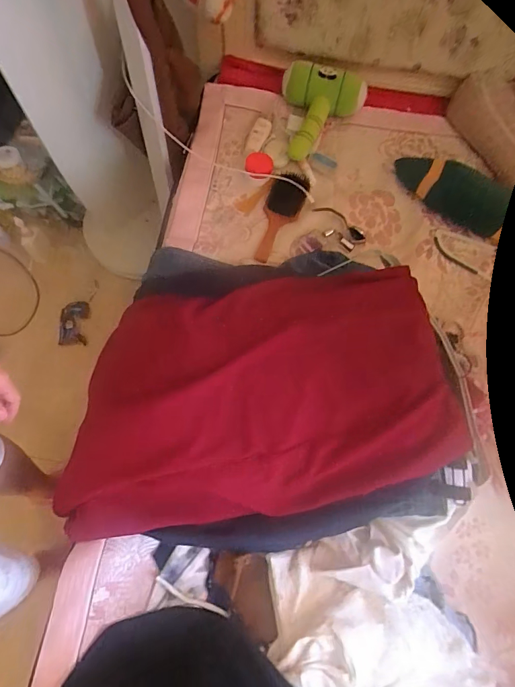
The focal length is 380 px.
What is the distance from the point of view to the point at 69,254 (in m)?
1.19

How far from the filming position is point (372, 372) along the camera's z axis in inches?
23.25

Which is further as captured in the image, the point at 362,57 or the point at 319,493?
the point at 362,57

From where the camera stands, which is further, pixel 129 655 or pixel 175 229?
pixel 175 229

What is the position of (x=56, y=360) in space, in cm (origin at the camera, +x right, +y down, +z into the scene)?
(-62.3, 5.3, 118.6)

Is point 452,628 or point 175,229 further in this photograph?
point 175,229

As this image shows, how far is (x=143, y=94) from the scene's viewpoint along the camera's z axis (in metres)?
0.79

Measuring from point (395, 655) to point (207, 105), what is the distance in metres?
1.11

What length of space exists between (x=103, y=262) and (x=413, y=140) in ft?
3.16

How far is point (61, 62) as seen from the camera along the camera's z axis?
2.468 feet

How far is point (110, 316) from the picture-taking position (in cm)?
117.0

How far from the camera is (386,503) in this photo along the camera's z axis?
54.8 cm

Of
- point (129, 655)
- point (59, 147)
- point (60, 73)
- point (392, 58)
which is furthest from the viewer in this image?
point (59, 147)

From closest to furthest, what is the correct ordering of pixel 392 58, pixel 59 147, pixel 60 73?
pixel 60 73, pixel 392 58, pixel 59 147

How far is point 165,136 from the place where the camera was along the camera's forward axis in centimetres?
86.2

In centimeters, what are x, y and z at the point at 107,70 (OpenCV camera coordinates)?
(-30.3, -55.0, 77.1)

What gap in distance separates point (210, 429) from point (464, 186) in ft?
2.44

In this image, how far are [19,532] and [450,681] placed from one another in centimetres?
90.4

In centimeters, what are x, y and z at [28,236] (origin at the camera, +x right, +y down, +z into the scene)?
(-71.5, -33.5, 119.3)

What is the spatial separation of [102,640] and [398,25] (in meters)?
1.24

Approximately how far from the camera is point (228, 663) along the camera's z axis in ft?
1.66

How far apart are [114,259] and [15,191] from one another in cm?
33.9

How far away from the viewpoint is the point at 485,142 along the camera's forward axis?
2.887 ft
